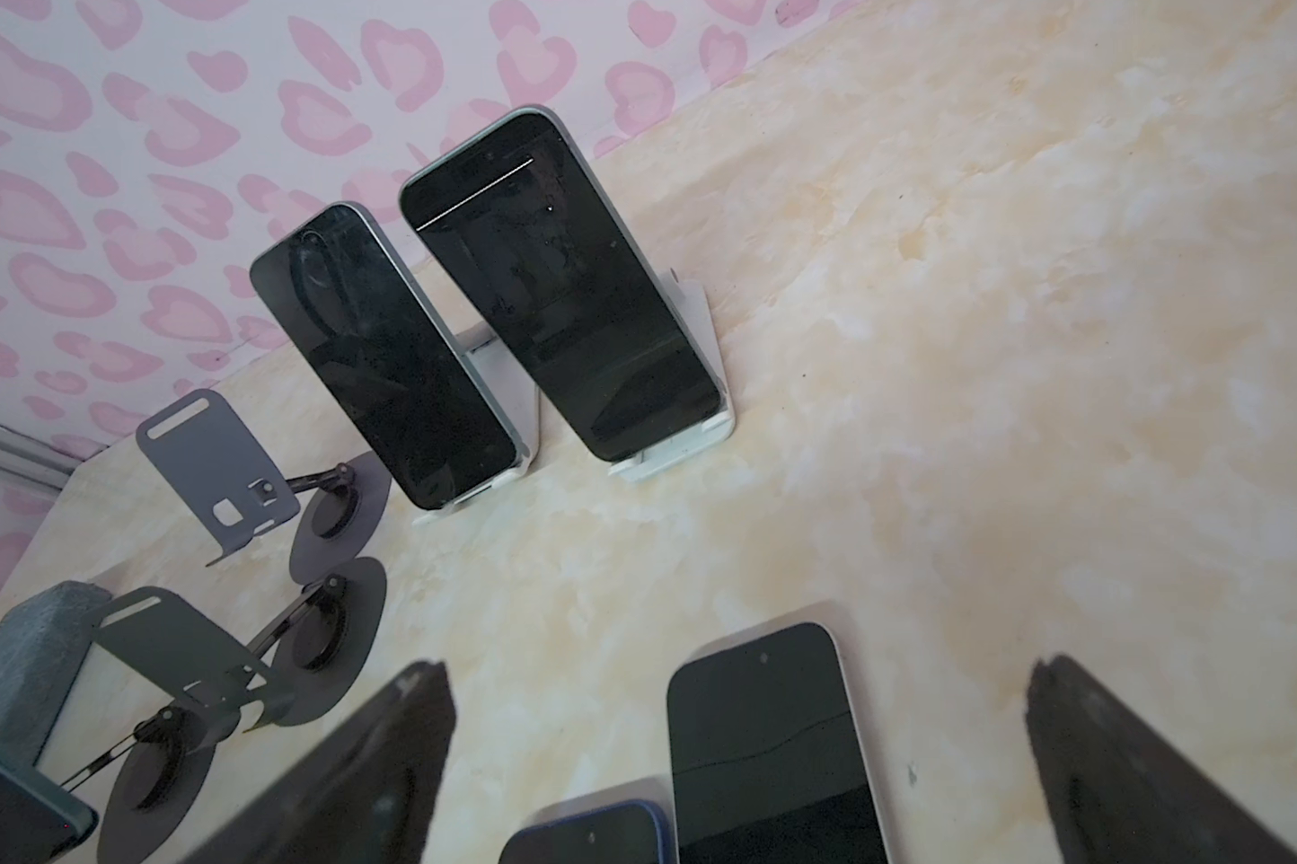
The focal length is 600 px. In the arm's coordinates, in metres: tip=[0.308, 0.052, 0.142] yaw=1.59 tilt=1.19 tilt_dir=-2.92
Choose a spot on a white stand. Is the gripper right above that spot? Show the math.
White stand: at (694, 439)
Where the gripper would land: (927, 789)
Offset right in the image ≈ -0.082 m
Offset up in the image ≈ 0.132 m
Image right, in the arm's axes = (cos(yaw), sin(yaw)) = (cos(1.59), sin(1.59)) = (-0.019, 1.000)
Image up, in the arm's axes = (-sin(yaw), cos(yaw)) = (-1.000, -0.019)
Move = offset right · image right + offset up · image up = -0.082 · (-0.019, 1.000) + 0.132 · (-1.000, -0.019) = (-0.130, -0.085) m
New position = tip + move = (0.308, 0.052) + (-0.130, -0.085) = (0.178, -0.033) m
Length of the move = √((-0.130)² + (-0.085)²) = 0.155 m
Lined up (within 0.02 m)? 0.155 ≥ 0.02, so no
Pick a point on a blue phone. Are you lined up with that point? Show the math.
Blue phone: at (610, 847)
Where the gripper would land: (927, 789)
Offset right in the image ≈ -0.109 m
Offset up in the image ≈ -0.014 m
Image right, in the arm's axes = (cos(yaw), sin(yaw)) = (cos(1.59), sin(1.59)) = (-0.019, 1.000)
Image up, in the arm's axes = (-sin(yaw), cos(yaw)) = (-1.000, -0.019)
Move = offset right · image right + offset up · image up = -0.109 · (-0.019, 1.000) + (-0.014) · (-1.000, -0.019) = (0.016, -0.109) m
New position = tip + move = (0.308, 0.052) + (0.016, -0.109) = (0.324, -0.057) m
Length of the move = √(0.016² + (-0.109)²) = 0.110 m
Lined up (within 0.02 m)? 0.110 ≥ 0.02, so no
